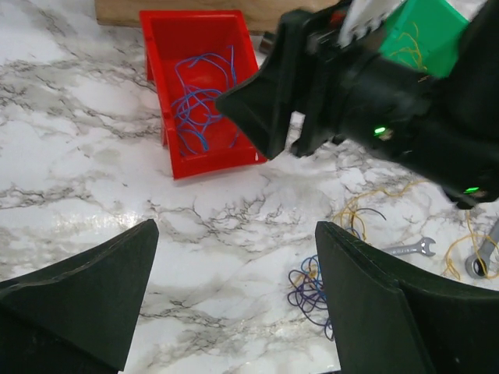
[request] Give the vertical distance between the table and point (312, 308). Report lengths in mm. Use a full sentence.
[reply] Measured up from the table, point (312, 308) is at 0 mm.
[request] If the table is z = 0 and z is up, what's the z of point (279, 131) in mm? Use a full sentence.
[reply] Point (279, 131) is 192 mm above the table.
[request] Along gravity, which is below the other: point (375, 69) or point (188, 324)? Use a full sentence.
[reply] The one that's lower is point (188, 324).
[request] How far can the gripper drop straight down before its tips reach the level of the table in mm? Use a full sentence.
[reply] To bring its tips level with the table, the hand must descend 232 mm.
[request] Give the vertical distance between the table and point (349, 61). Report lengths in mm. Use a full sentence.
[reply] Measured up from the table, point (349, 61) is at 243 mm.
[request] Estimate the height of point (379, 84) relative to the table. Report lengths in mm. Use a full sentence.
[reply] Measured up from the table, point (379, 84) is at 248 mm.
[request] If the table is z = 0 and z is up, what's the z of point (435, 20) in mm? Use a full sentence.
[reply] Relative to the table, the height of point (435, 20) is 56 mm.
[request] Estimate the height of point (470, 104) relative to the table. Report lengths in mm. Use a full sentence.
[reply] Measured up from the table, point (470, 104) is at 287 mm.
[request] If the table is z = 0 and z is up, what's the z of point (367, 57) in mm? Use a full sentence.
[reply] Point (367, 57) is 243 mm above the table.
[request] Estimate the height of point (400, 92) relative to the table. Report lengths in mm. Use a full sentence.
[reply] Relative to the table, the height of point (400, 92) is 255 mm.
